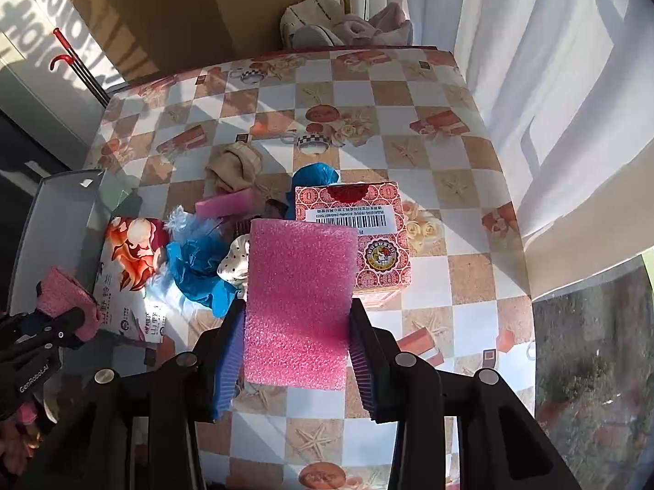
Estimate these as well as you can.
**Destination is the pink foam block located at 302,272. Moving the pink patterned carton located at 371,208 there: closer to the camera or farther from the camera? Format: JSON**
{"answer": "closer"}

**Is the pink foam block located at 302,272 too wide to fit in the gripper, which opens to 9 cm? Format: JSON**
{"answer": false}

